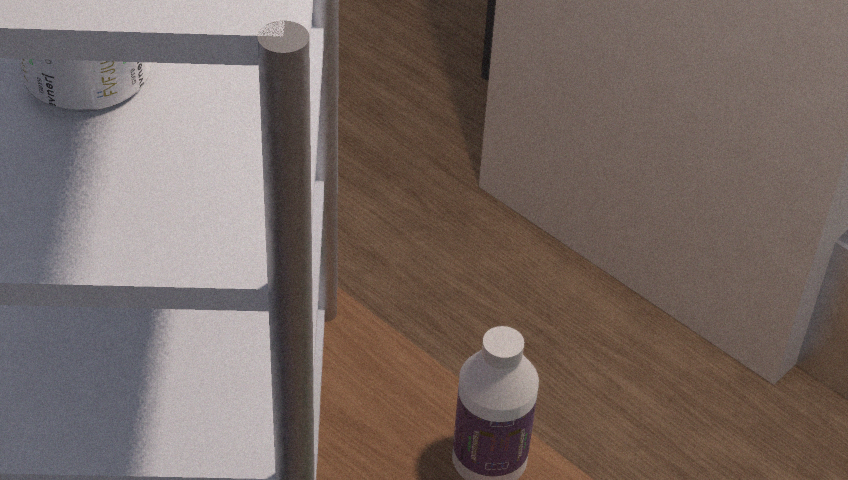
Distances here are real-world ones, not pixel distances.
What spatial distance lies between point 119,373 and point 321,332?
0.427 metres

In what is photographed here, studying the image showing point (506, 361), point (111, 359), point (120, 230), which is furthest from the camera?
point (506, 361)

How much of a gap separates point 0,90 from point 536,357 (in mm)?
1689

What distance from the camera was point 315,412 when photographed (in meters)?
1.233

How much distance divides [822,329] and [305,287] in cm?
177.7

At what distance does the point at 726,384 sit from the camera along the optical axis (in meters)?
2.413

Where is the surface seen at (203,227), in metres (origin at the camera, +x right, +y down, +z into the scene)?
(-0.106, -0.006, 0.750)

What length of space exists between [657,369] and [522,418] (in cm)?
130.6

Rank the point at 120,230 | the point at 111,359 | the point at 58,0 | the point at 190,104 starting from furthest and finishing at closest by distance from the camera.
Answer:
the point at 111,359 → the point at 190,104 → the point at 120,230 → the point at 58,0

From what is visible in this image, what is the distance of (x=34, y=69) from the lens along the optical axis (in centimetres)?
78.9

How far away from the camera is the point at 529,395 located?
3.763 feet

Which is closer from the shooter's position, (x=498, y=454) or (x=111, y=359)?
(x=111, y=359)

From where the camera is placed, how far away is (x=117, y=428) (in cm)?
84.7

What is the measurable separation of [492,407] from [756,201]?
1.189 m

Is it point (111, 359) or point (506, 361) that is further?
point (506, 361)

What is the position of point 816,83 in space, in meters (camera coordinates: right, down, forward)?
(0.513, -0.205, 2.047)

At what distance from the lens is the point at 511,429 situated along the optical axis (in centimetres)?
115.9

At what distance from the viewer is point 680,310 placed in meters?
2.480

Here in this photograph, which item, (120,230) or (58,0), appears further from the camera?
(120,230)

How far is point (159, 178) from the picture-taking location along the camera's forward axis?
2.535ft

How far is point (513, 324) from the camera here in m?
2.481

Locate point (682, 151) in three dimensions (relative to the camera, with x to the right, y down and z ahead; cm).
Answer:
(37.8, -13.0, 229.2)

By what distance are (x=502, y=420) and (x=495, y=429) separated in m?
0.012
